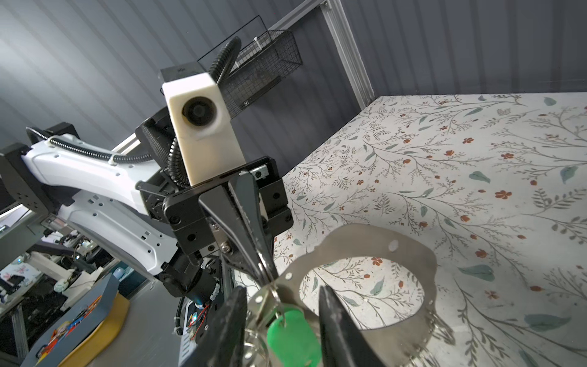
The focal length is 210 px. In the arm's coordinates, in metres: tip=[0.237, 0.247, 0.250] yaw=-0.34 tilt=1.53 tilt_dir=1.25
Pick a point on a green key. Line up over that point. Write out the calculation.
Green key: at (292, 340)
Where the gripper would land: (300, 318)
Gap right in the picture ≈ -0.008 m
Gap up in the picture ≈ -0.005 m
Picture right, in the arm's axes = (cos(yaw), sin(yaw)) = (cos(-0.34), sin(-0.34)) = (0.943, -0.333)
Picture up, in the arm's axes = (-sin(yaw), cos(yaw)) = (0.333, 0.943)
Move = gap right × picture right + gap up × picture up = -0.008 × (0.943, -0.333) + (-0.005) × (0.333, 0.943) = (-0.009, -0.002) m
Target = tip + move = (0.237, 0.247) + (-0.009, -0.002) = (0.228, 0.245) m
Length of the move = √((-0.009)² + (-0.002)²) = 0.009 m
Lined up already (within 0.02 m)? 0.009 < 0.02, so yes
